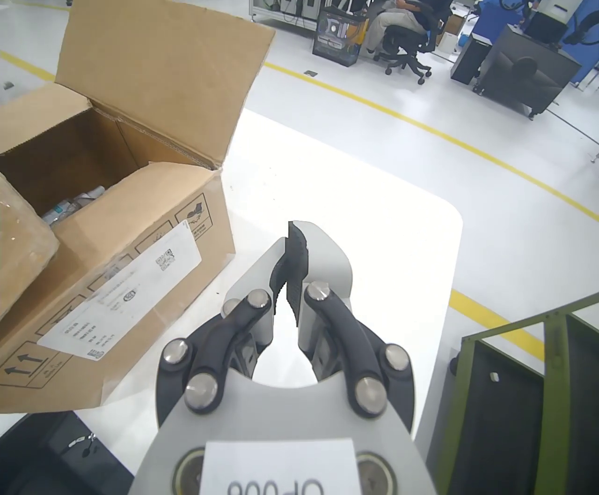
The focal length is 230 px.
[request] Not the pixel distance, the real one: how far is the table at (374, 224) from the spot at (375, 57) (mm)? Just the number.
[reply] 3046
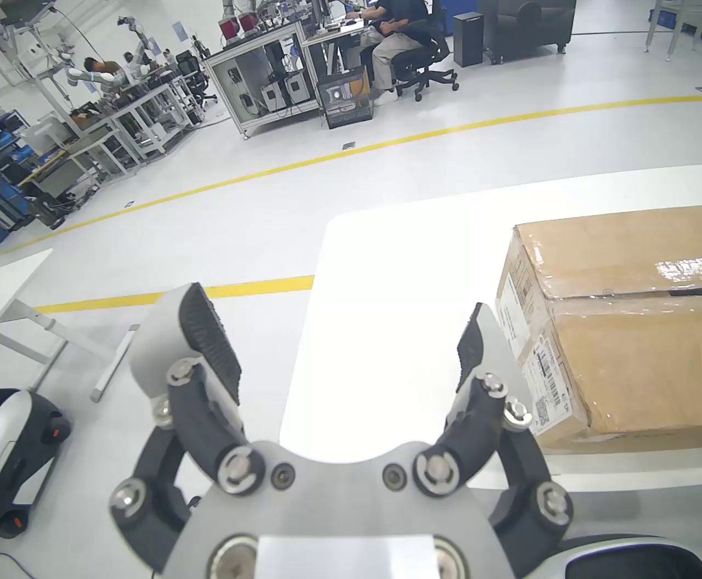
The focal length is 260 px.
[request] Not the pixel distance, the real one: how far is the spot at (242, 19) from the box at (613, 308) (mm)? Just the number.
[reply] 4374
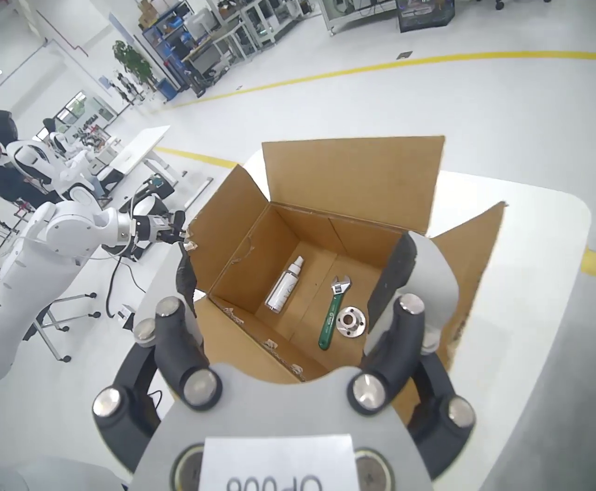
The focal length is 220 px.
[request] Not the pixel distance, the real one: how far is the box at (348, 181) from the potted plant at (133, 59) (mm)? Just the number.
[reply] 6438
